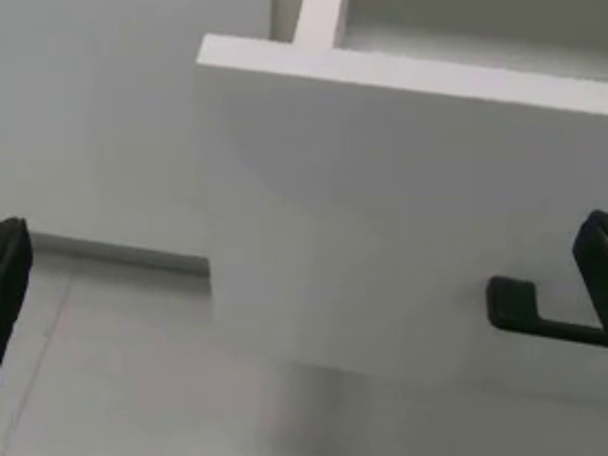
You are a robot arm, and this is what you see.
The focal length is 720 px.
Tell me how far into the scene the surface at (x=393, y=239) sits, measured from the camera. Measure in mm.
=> 334 millimetres
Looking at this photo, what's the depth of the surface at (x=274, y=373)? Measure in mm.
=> 707 millimetres
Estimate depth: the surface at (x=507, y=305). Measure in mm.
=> 327 millimetres
